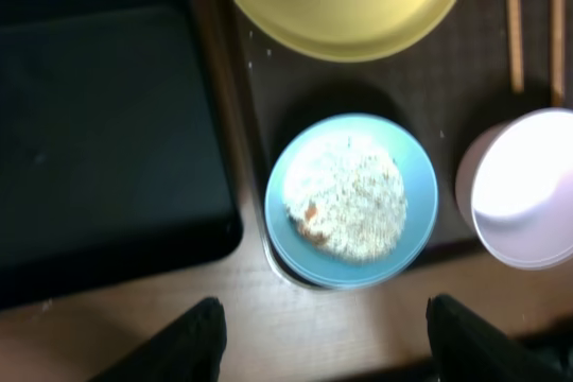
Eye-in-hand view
### In the gripper's frame, what's the up/down move from the current aim to the brown tray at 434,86?
2.7 centimeters up

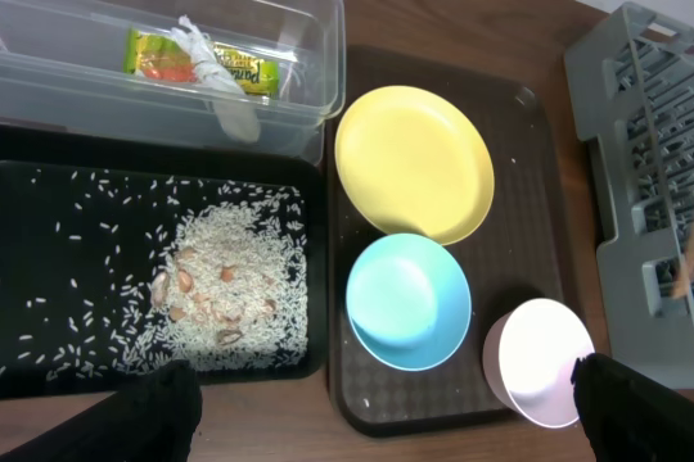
### In the gripper's frame, what's the up/down move from the current aim to the brown tray at 393,402?
23.4 centimeters down

